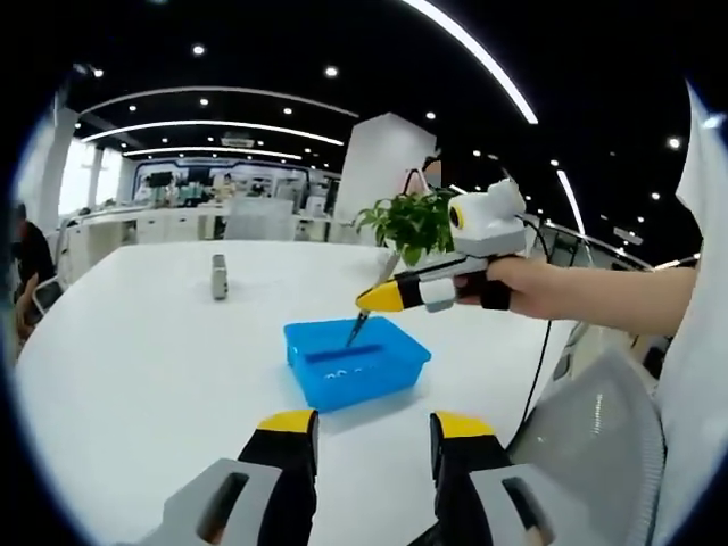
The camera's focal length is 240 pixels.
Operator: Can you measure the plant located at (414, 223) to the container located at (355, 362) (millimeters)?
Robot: 483 millimeters.
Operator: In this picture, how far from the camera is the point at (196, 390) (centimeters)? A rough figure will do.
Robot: 21 centimeters.
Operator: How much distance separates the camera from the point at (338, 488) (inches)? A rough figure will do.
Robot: 6 inches.
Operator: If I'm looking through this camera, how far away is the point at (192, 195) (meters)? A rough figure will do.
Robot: 3.45 meters.
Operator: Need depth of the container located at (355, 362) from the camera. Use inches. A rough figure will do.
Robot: 14 inches.
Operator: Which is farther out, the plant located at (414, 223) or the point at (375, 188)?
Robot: The point at (375, 188).
